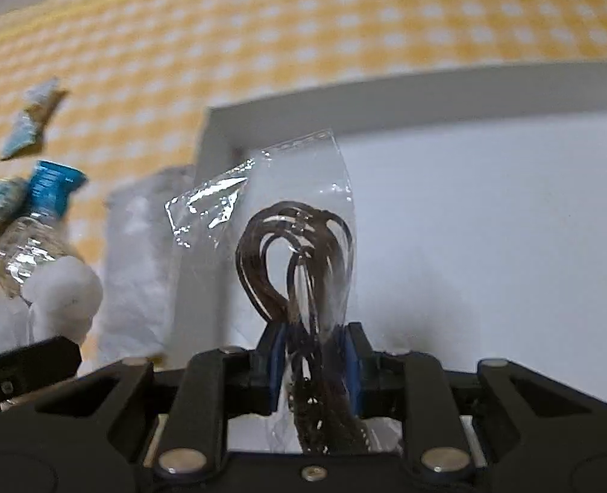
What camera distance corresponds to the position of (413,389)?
0.079m

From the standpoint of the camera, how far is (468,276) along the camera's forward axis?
0.833 feet

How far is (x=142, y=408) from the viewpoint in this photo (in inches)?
3.16

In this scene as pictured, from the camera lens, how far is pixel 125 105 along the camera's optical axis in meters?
0.408

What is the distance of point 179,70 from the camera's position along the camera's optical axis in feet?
1.344

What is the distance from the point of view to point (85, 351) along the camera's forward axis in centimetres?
29.4

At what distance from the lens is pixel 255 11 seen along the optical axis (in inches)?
16.59

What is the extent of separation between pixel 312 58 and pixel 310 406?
0.319 meters

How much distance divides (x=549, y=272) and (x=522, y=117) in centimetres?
11.9

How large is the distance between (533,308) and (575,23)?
282 mm

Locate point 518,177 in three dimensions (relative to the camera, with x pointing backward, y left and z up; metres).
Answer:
(-0.271, -0.142, 0.044)

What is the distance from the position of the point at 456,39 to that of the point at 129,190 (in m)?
0.296

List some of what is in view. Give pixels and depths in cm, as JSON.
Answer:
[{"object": "white box", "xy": [429, 98], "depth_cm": 28.4}, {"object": "yellow checked cloth", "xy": [369, 2], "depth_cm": 38.5}, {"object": "small pale blue packet", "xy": [34, 119], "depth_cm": 40.6}]

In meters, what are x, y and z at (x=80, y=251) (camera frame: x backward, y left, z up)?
(-0.339, 0.184, -0.006)

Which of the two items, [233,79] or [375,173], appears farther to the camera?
[233,79]

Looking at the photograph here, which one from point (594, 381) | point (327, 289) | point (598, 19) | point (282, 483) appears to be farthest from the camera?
point (598, 19)

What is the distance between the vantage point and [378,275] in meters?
0.269

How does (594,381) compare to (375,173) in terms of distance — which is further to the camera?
(375,173)
